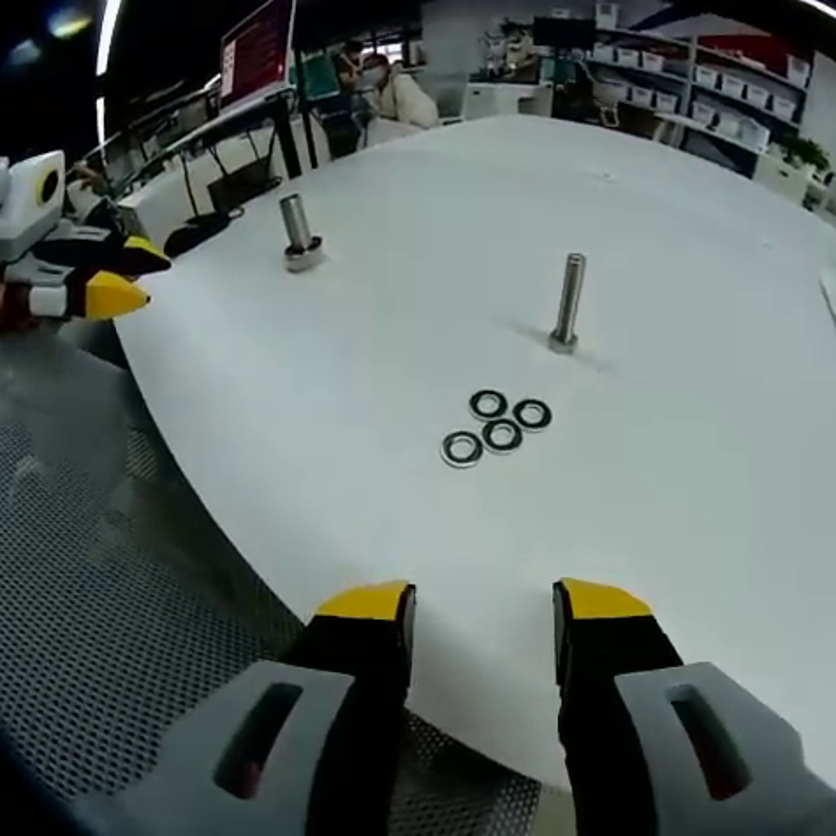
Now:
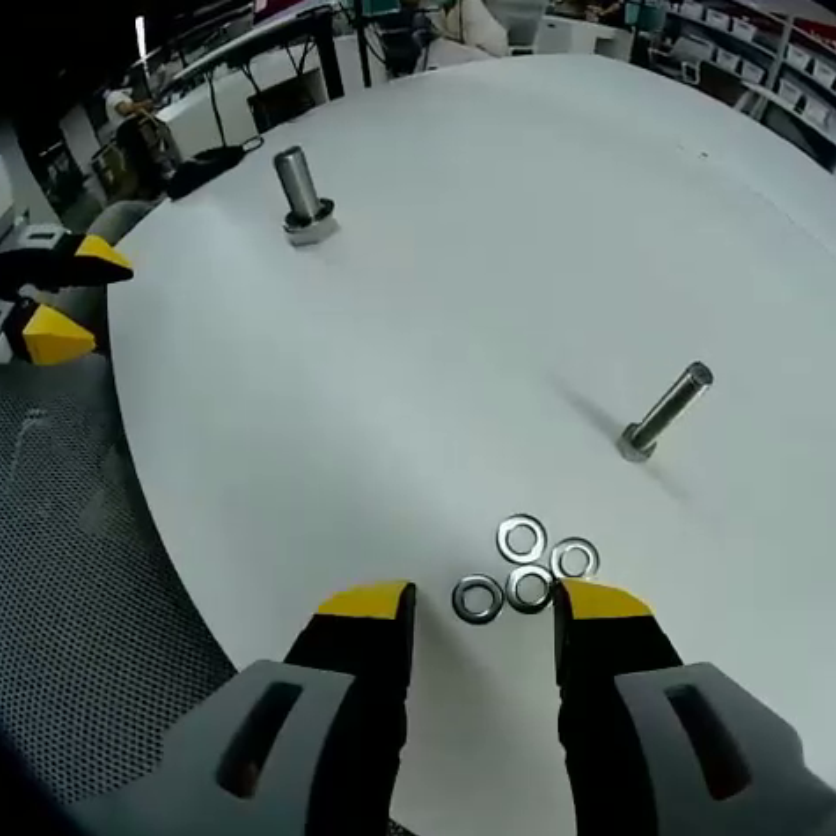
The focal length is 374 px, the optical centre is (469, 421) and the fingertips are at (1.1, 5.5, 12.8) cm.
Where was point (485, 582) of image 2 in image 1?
[465, 435]
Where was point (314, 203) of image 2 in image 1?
[307, 238]
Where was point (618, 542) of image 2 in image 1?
[562, 400]
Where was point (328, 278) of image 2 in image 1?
[322, 290]
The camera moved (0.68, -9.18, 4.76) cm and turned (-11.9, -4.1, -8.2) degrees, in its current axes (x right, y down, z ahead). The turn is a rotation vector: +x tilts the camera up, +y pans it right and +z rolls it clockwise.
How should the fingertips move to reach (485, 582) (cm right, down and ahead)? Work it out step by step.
Same point in image 1: (465, 435)
Lens distortion: small
Without the rotation = (465, 435) rotated by (11.9, 4.1, 8.2) degrees = (496, 358)
Shift in y = 358 - 582 = -224 px
Pixels from centre = 358 - 421 = -63 px
Depth = (focal length * move down - pixels from centre * move ahead) / shift = (374 * (-9.18) - (-63) * 4.76) / (-224) = (-3433.32 - (-299.88)) / (-224) = -3133.44 / (-224) = 14.0 cm
Right of the camera ≈ 0.7 cm
Down from the camera ≈ 6.5 cm
Offset = (right, down, depth) - fingertips = (0.7, 6.5, 14.0) - (1.1, 5.5, 12.8) = (-0.4, 1.0, 1.2) cm
Would closing now pinch that exact spot? maybe
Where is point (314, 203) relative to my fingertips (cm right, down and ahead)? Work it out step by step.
Same point in image 1: (307, 238)
Lens distortion: too large to triangulate
Depth ≈ 19.8 cm
Right of the camera ≈ -10.1 cm
Down from the camera ≈ -14.3 cm
Offset = (right, down, depth) - fingertips = (-10.1, -14.3, 19.8) - (1.1, 5.5, 12.8) = (-11.2, -19.8, 7.0) cm
Would closing now pinch that exact spot? no
